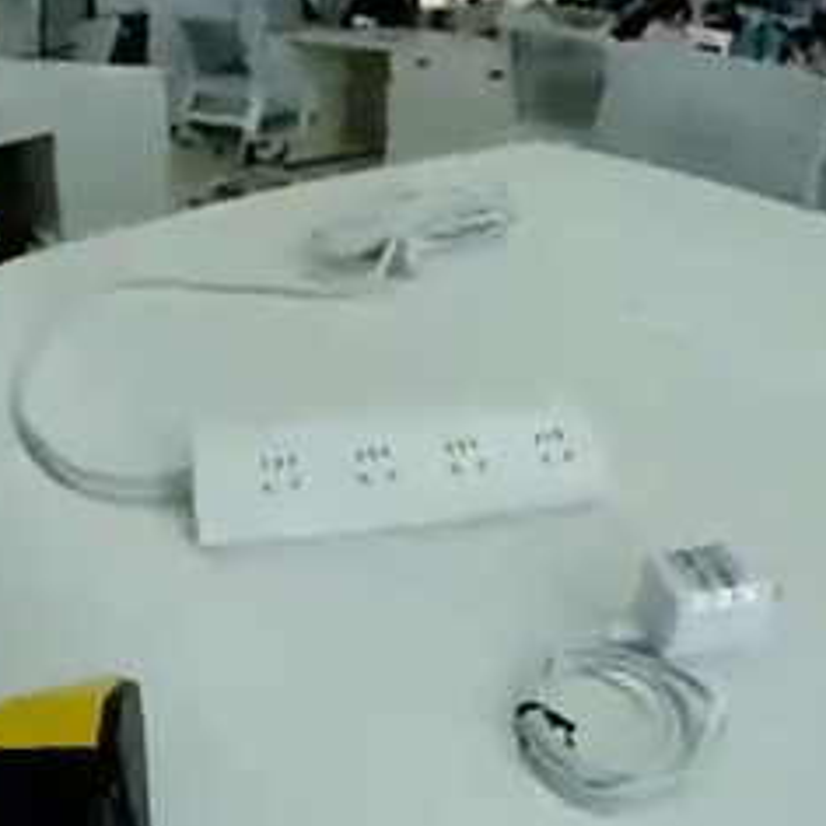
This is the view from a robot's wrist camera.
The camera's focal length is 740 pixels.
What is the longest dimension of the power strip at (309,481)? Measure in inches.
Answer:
Maybe 7.8 in.
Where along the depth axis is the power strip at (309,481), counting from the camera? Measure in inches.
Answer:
12.9 in, roughly.
